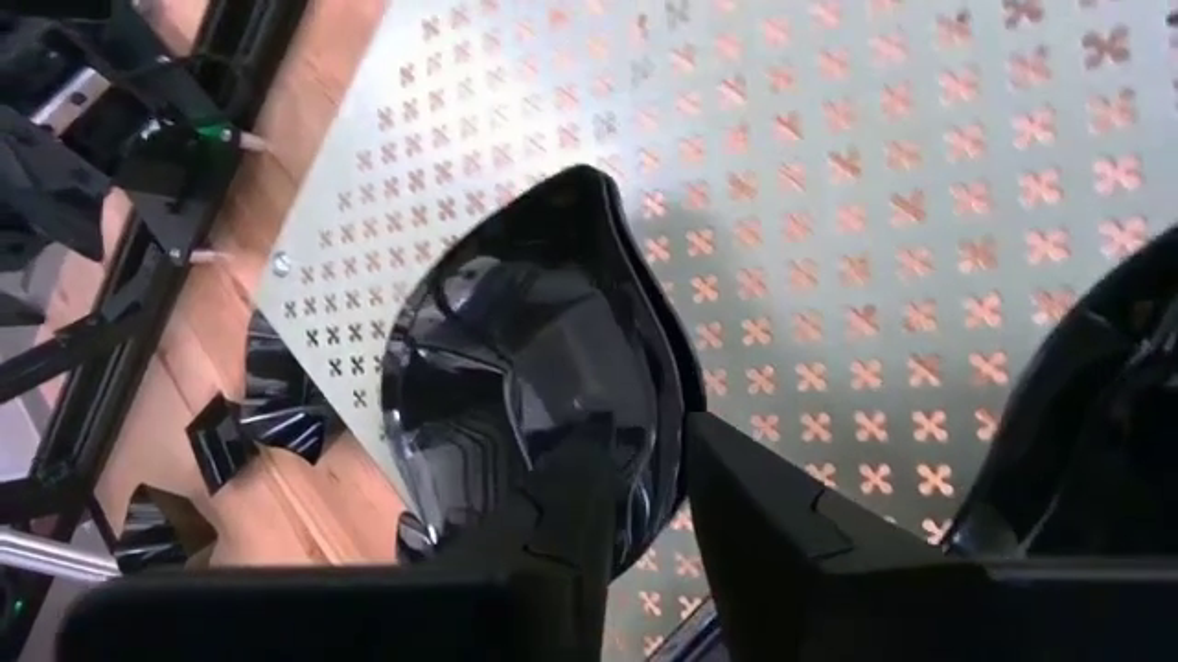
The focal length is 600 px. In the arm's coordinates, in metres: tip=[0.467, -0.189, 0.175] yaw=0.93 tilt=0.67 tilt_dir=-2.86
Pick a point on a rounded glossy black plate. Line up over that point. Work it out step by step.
Rounded glossy black plate: at (516, 368)
Spot straight below the gripper: (672, 428)
Offset right in the picture ≈ -0.037 m
Offset up in the picture ≈ 0.011 m
Picture right, in the arm's axes = (cos(yaw), sin(yaw)) = (cos(0.93), sin(0.93)) = (0.598, 0.802)
Picture up, in the arm's axes = (-sin(yaw), cos(yaw)) = (-0.802, 0.598)
Move = offset right · picture right + offset up · picture up = -0.037 · (0.598, 0.802) + 0.011 · (-0.802, 0.598) = (-0.031, -0.023) m
Goal = tip + move = (0.467, -0.189) + (-0.031, -0.023) = (0.436, -0.212) m
Distance to move = √((-0.031)² + (-0.023)²) = 0.039 m
Lined up before the move (within 0.02 m)? 0.039 ≥ 0.02, so no
